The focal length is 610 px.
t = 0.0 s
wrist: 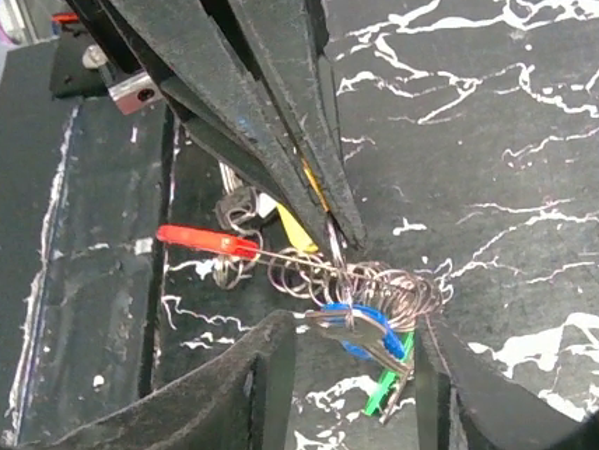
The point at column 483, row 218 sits 0.287m from the camera.
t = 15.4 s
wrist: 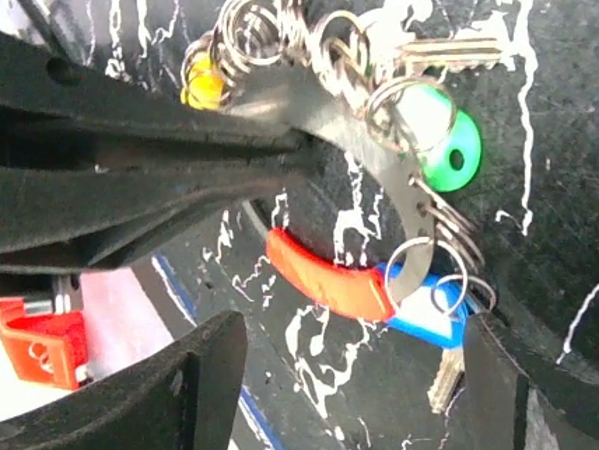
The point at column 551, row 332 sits 0.147m from the camera.
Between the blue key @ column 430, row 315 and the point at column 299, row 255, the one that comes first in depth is the blue key @ column 430, row 315.
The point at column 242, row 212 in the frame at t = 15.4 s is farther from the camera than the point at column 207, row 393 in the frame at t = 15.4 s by 0.164m.
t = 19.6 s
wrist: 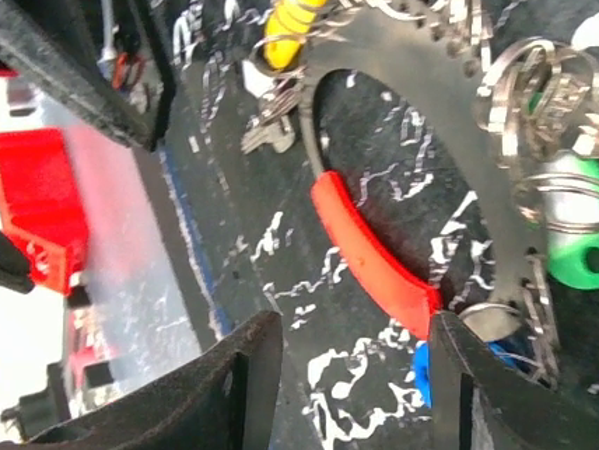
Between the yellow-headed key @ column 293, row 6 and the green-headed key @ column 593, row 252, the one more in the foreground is the green-headed key.
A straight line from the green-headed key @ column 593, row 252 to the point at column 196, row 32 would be 0.256m long.
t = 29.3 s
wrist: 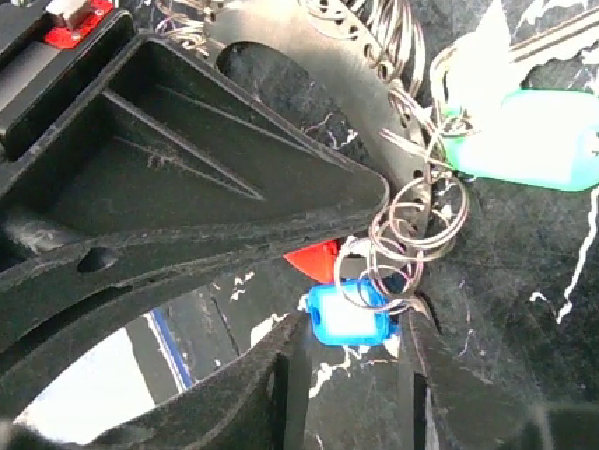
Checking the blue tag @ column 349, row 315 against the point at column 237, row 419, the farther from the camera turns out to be the blue tag @ column 349, row 315.
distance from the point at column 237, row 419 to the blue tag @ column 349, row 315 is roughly 0.124m
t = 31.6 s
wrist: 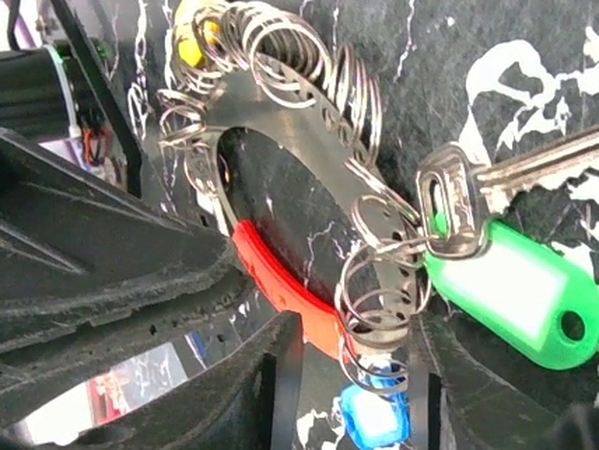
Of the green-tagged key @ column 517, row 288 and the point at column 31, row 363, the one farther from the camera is the point at column 31, row 363.
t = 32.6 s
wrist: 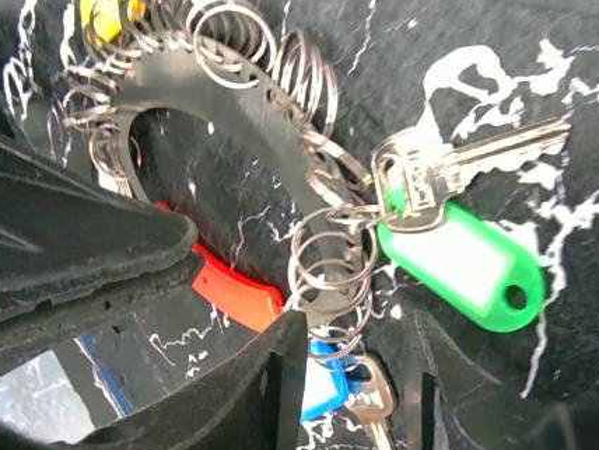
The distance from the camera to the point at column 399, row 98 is 0.148m.
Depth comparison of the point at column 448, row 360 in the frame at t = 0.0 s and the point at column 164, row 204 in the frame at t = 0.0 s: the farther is the point at column 164, row 204 in the frame at t = 0.0 s.
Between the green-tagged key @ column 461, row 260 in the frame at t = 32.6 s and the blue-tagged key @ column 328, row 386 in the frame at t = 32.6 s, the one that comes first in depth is the green-tagged key.
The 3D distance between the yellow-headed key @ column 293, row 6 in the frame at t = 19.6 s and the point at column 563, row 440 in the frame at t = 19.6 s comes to 0.193m.
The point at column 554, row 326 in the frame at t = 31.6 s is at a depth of 0.111m.
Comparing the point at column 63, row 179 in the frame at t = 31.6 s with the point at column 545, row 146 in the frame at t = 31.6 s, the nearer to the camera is the point at column 545, row 146 in the frame at t = 31.6 s.
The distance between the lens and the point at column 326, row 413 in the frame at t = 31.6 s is 0.230m.
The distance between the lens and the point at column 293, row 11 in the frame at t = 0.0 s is 0.159m.
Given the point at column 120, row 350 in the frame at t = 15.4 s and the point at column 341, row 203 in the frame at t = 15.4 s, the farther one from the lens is the point at column 120, row 350 in the frame at t = 15.4 s.
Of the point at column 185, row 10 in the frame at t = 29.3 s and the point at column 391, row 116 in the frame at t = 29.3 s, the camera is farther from the point at column 185, row 10 in the frame at t = 29.3 s.
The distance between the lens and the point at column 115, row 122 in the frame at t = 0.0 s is 0.396m.
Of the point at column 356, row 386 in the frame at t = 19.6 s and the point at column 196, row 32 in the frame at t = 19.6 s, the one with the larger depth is the point at column 196, row 32 in the frame at t = 19.6 s.
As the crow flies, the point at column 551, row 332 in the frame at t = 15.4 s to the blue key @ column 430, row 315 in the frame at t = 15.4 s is 0.041m.
